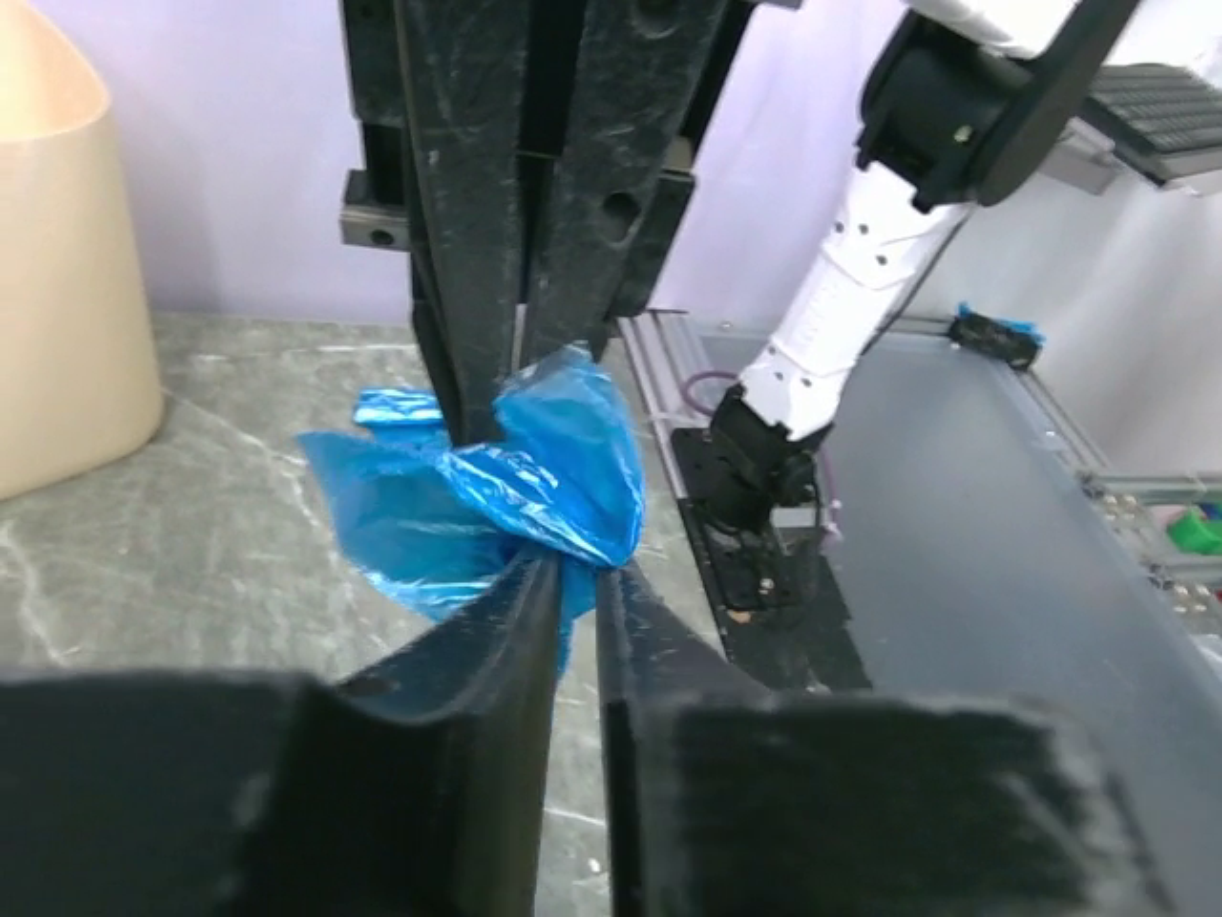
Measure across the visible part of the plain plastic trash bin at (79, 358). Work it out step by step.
Physical size ≈ 28.0 cm
Edges: (81, 56), (81, 470)
Apparent size = 470 - 56 = 414 px
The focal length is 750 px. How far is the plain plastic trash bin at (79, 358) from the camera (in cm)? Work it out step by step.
Distance = focal length × physical size / apparent size = 750 × 28.0 / 414 = 50.7 cm
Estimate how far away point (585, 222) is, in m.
0.133
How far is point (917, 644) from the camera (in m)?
0.639
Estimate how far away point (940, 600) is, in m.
0.679
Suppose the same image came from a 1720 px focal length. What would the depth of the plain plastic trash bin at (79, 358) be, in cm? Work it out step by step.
Distance = focal length × physical size / apparent size = 1720 × 28.0 / 414 = 116.3 cm
